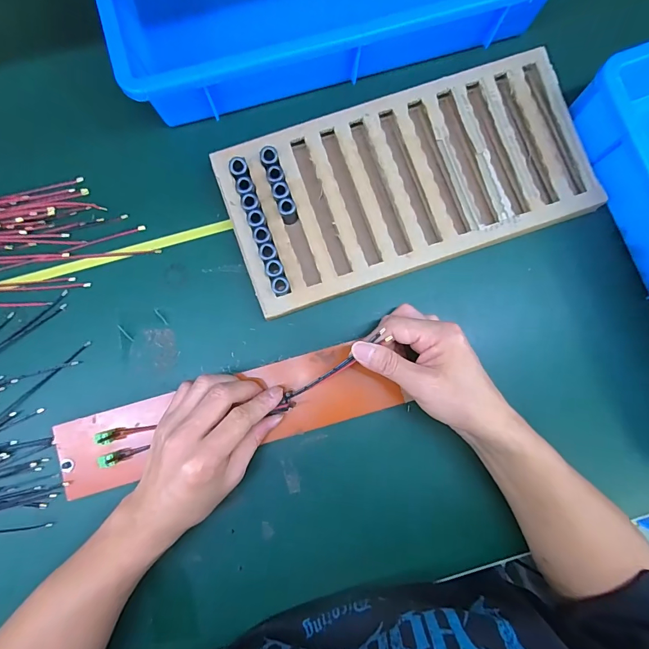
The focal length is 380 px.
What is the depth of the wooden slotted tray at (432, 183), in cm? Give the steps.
Edge pixels: (236, 238), (573, 123)
Physical size ≈ 36.9 cm
Size in pixels = √((573 - 236)² + (238 - 123)²) = 356 px
Distance = focal length · physical size / size in pixels = 380 · 36.9 / 356 = 39.4 cm
